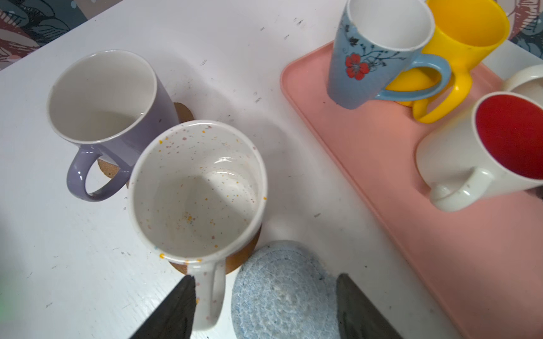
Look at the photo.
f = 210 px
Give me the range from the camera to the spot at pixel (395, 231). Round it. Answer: 0.24 meters
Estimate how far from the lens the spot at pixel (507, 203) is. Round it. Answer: 0.25 meters
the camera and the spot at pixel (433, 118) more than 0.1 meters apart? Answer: yes
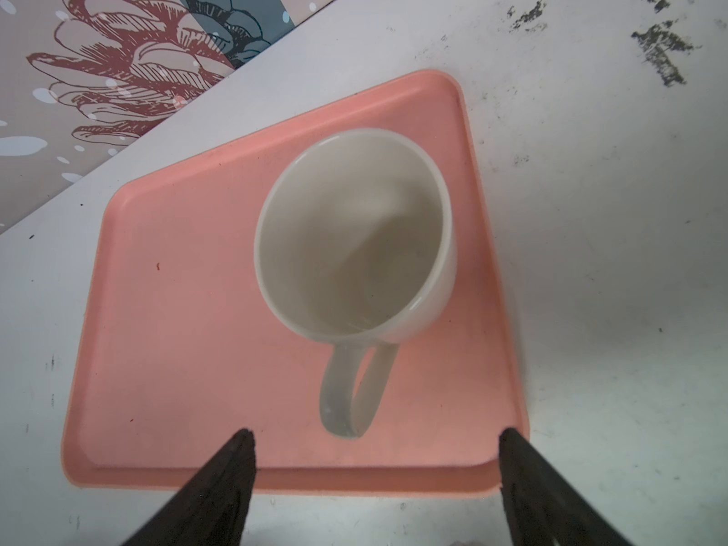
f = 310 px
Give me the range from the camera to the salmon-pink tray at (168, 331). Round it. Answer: 0.28 meters
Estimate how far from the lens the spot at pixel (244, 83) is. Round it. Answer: 0.33 meters
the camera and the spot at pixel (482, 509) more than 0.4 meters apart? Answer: no
